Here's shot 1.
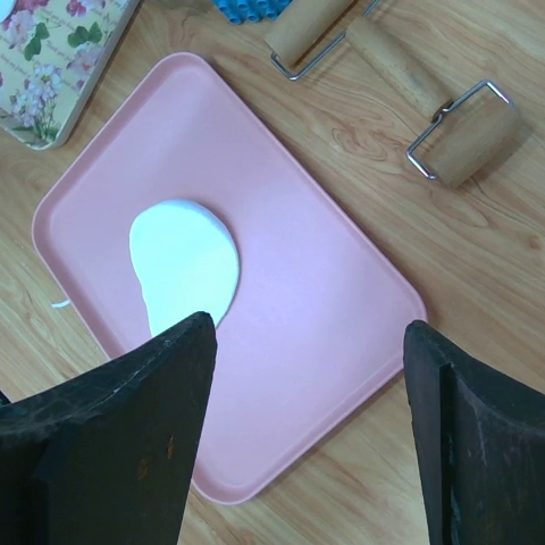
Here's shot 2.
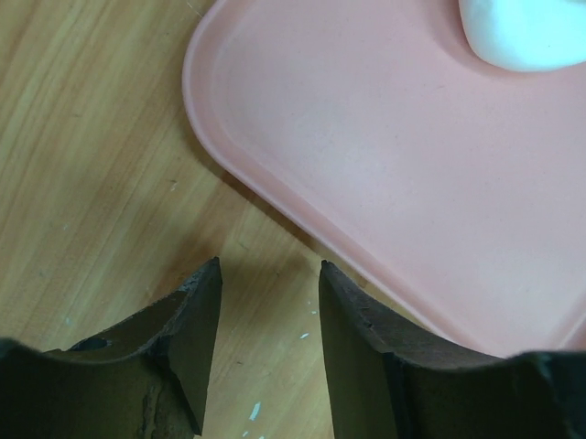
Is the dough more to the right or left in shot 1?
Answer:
left
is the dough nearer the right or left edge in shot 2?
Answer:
right
